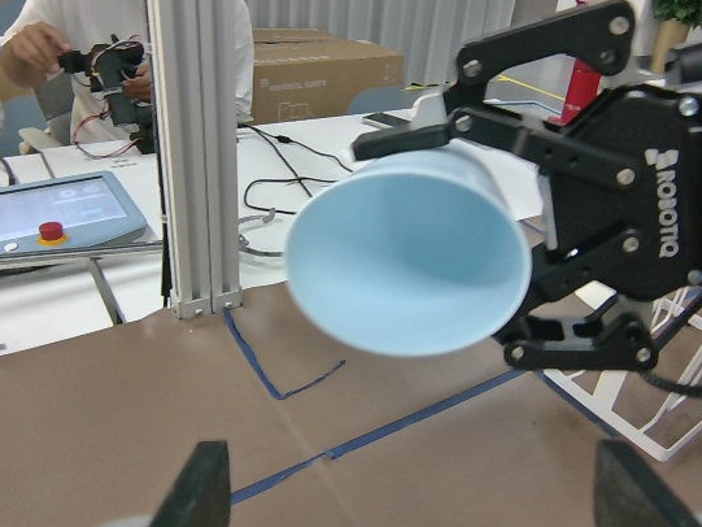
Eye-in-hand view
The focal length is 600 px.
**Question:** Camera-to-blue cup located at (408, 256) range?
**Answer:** 23.5 cm

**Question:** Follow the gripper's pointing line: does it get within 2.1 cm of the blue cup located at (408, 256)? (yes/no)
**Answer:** no

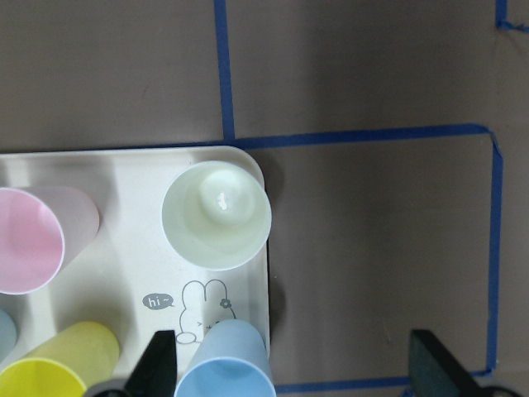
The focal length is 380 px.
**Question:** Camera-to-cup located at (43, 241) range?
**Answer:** 32.8 cm

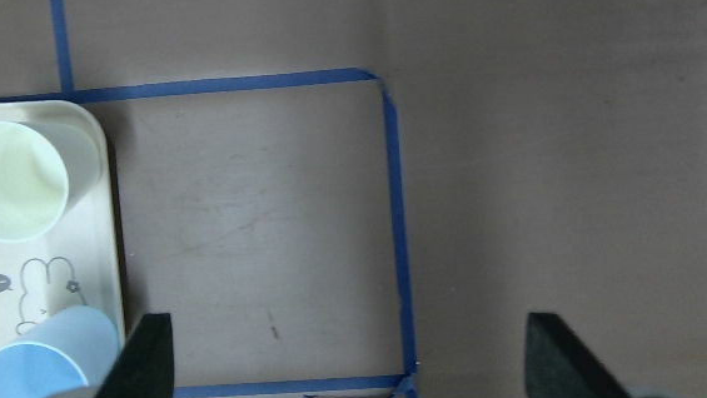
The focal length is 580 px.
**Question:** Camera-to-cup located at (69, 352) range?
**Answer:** 37.6 cm

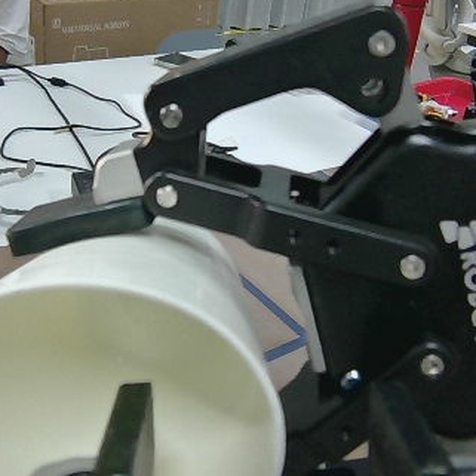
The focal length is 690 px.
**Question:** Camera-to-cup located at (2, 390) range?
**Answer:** 15.8 cm

